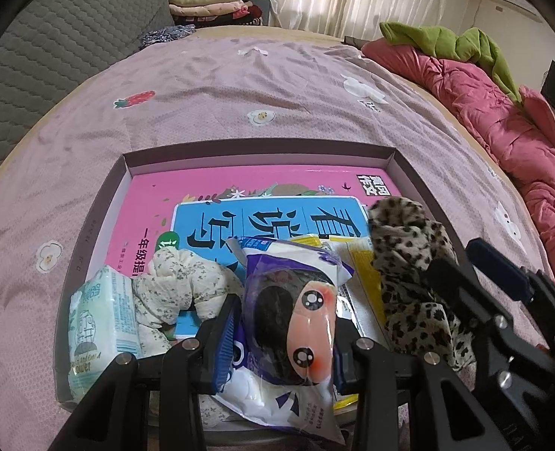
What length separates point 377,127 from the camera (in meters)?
0.28

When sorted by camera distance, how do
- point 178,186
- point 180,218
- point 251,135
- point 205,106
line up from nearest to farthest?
point 180,218
point 178,186
point 251,135
point 205,106

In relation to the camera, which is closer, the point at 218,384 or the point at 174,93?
the point at 218,384

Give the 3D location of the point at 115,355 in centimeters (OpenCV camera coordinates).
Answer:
(-7.6, 5.8, 7.4)

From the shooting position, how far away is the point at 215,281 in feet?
0.42

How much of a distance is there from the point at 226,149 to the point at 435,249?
0.639 feet

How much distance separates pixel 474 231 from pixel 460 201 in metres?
0.05

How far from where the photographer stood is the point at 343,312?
0.12 metres

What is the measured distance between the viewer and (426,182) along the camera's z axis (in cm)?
24.4

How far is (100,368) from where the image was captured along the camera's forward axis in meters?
0.07

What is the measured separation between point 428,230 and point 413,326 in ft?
0.18

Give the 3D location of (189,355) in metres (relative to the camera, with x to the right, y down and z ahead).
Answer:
(-0.031, 0.045, 0.067)

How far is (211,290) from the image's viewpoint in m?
0.12

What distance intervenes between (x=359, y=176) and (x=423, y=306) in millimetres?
167

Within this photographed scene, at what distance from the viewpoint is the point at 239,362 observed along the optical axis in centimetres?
8.7

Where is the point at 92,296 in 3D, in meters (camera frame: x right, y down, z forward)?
(-0.101, 0.037, 0.091)

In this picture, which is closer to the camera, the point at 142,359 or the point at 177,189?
the point at 142,359

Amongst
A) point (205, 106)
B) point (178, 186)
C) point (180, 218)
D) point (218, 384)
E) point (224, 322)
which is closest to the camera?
point (218, 384)

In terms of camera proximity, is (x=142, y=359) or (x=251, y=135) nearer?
(x=142, y=359)

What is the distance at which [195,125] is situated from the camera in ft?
0.86

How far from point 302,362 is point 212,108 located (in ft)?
1.04

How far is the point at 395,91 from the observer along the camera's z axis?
42.2 centimetres

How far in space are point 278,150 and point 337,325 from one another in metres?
0.18
